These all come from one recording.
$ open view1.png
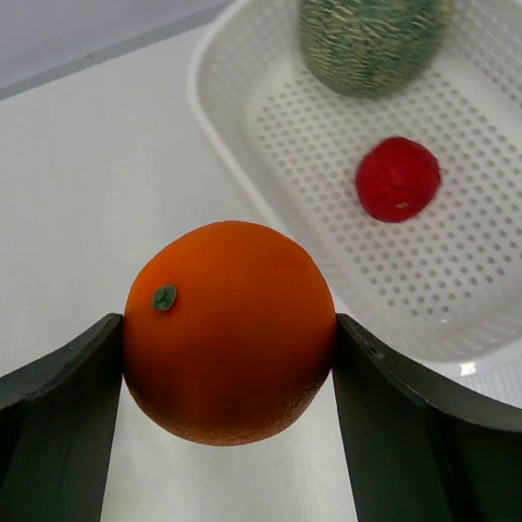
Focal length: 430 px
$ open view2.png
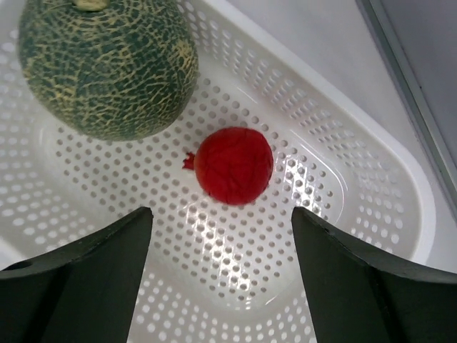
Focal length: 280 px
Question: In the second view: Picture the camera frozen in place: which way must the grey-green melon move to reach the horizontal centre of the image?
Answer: Right.

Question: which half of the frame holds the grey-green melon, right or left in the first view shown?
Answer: Right.

